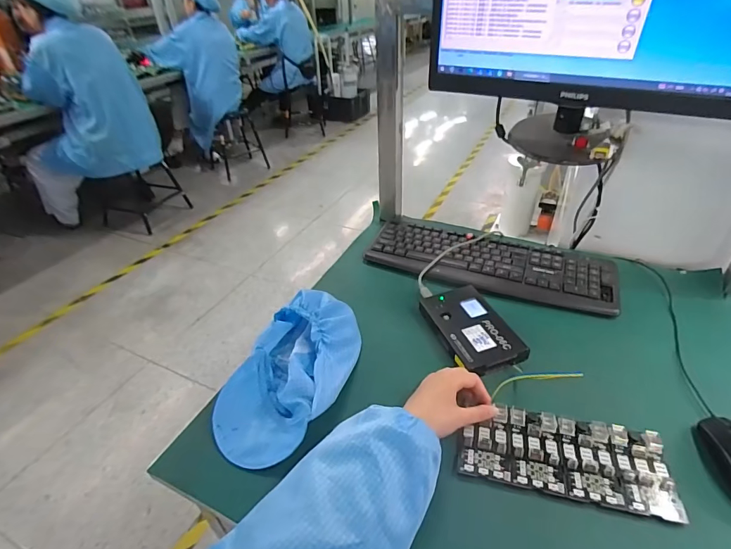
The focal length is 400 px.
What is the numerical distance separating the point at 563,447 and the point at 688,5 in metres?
0.533

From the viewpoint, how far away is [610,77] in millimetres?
514

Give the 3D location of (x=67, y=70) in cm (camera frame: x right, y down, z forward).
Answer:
(-118.2, -81.6, 161.2)

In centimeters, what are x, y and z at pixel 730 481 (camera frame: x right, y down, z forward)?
(39.4, 22.3, 42.6)

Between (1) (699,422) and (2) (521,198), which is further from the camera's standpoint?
(2) (521,198)

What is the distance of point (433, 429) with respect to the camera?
45.0 cm

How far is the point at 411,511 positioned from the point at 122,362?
1467 millimetres

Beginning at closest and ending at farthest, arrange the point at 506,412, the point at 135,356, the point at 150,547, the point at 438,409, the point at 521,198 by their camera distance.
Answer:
the point at 438,409, the point at 506,412, the point at 150,547, the point at 135,356, the point at 521,198

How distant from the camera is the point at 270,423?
504mm

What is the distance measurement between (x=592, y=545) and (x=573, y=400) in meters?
0.182

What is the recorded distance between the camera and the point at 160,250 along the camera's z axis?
81.96 inches

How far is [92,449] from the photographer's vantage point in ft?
4.224

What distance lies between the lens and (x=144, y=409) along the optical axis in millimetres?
1395

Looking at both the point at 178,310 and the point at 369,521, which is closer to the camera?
the point at 369,521

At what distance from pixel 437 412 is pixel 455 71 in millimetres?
490

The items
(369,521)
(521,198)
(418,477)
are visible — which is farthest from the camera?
(521,198)

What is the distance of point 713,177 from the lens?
66.0 cm

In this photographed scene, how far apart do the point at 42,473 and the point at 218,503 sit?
1126 millimetres

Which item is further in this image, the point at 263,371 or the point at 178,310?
the point at 178,310

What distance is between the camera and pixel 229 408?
51.3 cm

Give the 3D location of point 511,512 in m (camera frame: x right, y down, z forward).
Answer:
(0.151, 0.245, 0.415)

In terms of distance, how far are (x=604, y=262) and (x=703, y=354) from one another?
0.207 m

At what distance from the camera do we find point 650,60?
19.14 inches
